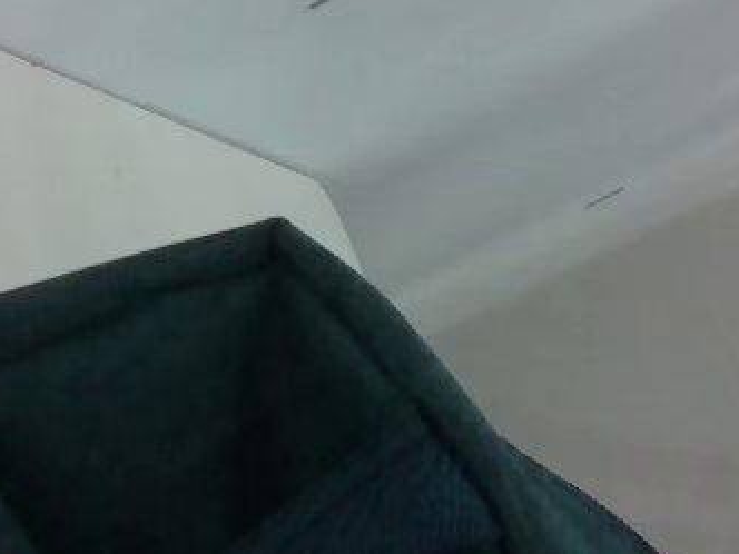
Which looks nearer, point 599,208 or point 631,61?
point 631,61

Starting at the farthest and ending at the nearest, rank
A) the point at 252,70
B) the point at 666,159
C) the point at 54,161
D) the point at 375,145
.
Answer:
the point at 666,159
the point at 375,145
the point at 252,70
the point at 54,161

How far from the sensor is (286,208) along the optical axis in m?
0.84

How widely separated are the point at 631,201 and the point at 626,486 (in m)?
0.34

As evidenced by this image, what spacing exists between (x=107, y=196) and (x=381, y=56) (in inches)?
7.68

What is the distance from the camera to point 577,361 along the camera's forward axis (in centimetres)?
146.3

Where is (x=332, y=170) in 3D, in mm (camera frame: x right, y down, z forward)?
(-24, -70, 890)

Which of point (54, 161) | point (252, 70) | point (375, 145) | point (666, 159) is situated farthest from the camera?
point (666, 159)

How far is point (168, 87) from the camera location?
0.67 m

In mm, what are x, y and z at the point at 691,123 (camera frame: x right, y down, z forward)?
(251, -121, 1092)

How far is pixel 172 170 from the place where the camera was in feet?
2.28

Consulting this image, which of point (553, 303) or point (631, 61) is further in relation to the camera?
point (553, 303)

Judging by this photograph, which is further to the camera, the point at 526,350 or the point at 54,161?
the point at 526,350

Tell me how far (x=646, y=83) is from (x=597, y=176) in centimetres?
20.2

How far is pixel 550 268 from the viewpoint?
4.670 ft

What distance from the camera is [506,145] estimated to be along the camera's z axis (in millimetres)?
974

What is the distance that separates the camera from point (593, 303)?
1.46 m

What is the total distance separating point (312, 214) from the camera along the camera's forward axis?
2.907 ft

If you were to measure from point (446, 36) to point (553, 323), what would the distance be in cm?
76.7

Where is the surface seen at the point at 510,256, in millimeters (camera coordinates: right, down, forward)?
(135, -19, 1315)

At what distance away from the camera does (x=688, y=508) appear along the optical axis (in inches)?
56.81

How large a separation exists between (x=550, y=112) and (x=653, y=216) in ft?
1.57

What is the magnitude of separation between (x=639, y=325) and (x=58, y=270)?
39.42 inches
